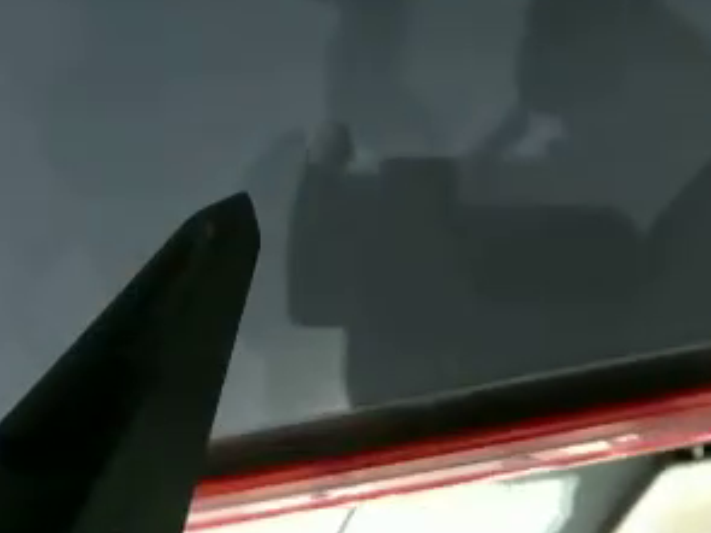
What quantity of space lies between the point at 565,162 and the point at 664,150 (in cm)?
2.2

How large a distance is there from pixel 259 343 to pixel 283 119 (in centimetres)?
5.1

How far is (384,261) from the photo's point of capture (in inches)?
7.06

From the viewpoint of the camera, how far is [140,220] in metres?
0.19

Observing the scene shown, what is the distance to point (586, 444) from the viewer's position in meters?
0.17

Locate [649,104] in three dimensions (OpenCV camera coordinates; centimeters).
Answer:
(6.4, -3.5, 16.5)

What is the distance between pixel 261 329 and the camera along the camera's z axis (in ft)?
0.61

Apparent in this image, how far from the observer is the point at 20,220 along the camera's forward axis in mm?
201

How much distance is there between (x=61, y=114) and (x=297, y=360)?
0.258ft

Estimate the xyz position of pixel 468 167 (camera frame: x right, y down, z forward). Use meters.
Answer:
(0.026, -0.022, 0.175)

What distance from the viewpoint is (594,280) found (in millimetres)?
168

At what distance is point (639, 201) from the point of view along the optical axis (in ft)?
0.54

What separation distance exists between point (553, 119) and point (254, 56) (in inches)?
2.71

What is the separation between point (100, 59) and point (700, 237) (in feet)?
0.46

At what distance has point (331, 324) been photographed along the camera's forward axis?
0.598 ft

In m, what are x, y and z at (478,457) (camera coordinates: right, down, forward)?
(0.027, 0.042, 0.173)

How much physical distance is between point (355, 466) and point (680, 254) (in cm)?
8.5

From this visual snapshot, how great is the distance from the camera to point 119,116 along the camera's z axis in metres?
0.20
